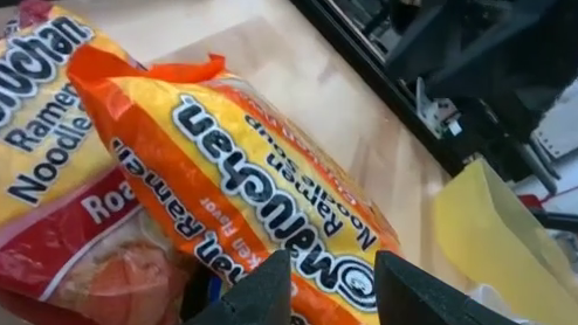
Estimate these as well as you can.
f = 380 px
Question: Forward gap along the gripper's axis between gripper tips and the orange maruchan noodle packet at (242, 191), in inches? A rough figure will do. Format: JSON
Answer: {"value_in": 1}

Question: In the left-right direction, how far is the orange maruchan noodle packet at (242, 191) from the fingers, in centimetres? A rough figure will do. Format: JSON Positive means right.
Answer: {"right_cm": -3}

